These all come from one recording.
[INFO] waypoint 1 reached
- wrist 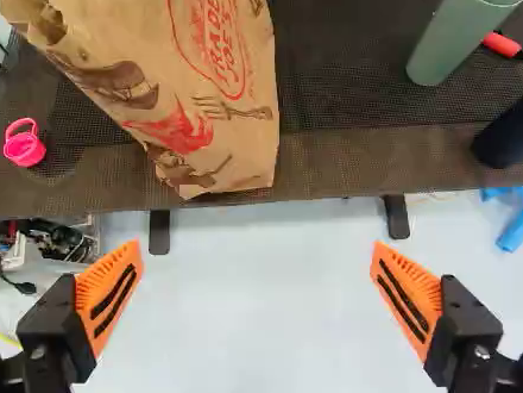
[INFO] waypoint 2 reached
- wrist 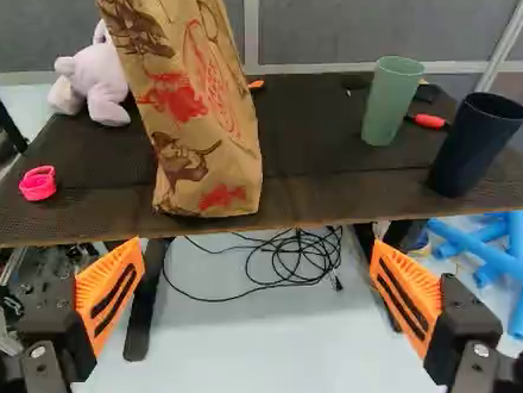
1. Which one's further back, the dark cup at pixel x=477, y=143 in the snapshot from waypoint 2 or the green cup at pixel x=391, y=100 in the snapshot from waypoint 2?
the green cup
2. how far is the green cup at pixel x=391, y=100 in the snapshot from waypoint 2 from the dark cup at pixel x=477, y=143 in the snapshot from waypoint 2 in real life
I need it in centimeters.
approximately 16.9 centimetres
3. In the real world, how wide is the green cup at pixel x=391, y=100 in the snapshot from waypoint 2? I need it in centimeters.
approximately 7.8 centimetres
